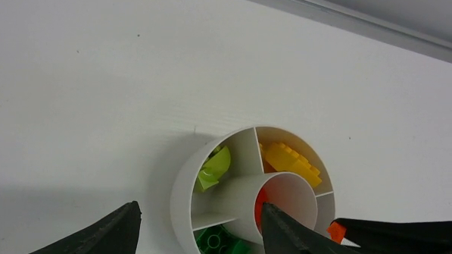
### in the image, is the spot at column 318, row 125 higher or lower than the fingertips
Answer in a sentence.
In the image, the spot at column 318, row 125 appears higher than the fingertips.

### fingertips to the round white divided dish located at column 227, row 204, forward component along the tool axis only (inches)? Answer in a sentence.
The approach-axis offset between the TCP and the round white divided dish located at column 227, row 204 is 2.8 in.

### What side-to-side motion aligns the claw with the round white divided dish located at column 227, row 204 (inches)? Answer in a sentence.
The off-center distance of the round white divided dish located at column 227, row 204 from the gripper centerline is 0.8 in right.

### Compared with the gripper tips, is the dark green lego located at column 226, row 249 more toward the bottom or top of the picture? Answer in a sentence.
The dark green lego located at column 226, row 249 is closer to the bottom edge than the gripper tips.

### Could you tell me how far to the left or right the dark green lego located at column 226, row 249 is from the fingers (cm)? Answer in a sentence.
The horizontal offset in the image from the tool tip to the dark green lego located at column 226, row 249 is 2.0 cm right.

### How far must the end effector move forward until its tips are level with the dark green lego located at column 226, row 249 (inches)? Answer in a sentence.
Ignoring sideways offset, the dark green lego located at column 226, row 249 is ahead of the fingertips along the gripper's pointing direction by 1.8 in.

